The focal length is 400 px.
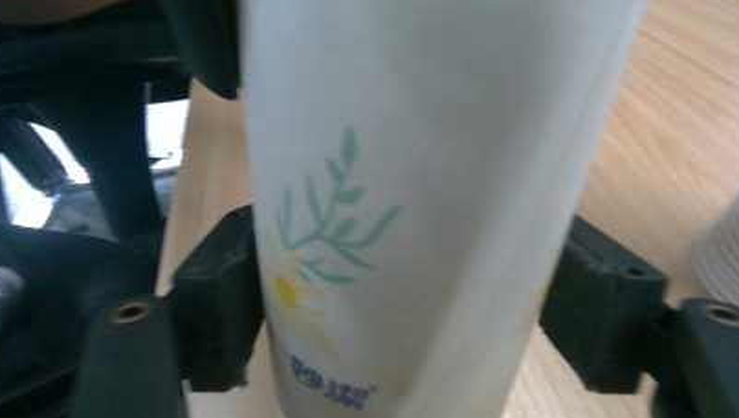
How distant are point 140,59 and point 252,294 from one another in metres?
0.360

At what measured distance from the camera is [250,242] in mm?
79

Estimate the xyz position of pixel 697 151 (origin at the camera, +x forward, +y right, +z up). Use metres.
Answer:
(0.268, 0.218, 0.039)

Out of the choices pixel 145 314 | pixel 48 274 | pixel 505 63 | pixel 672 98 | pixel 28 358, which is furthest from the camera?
pixel 672 98

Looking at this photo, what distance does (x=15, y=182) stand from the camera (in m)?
1.187

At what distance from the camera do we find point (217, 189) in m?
0.268

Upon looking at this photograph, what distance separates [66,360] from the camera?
0.756 ft

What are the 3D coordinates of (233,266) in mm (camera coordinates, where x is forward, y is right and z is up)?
(72, -25, -10)

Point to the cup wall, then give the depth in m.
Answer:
(431, 186), 0.051 m

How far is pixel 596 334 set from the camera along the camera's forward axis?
71mm

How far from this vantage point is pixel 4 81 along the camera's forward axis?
0.315 m

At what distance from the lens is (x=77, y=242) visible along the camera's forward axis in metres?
0.297

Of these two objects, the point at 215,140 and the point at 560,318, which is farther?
the point at 215,140

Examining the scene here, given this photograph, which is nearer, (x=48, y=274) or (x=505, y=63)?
(x=505, y=63)

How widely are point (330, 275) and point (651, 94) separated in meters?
0.358

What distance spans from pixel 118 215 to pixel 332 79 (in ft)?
1.602

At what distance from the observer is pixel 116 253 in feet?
0.991
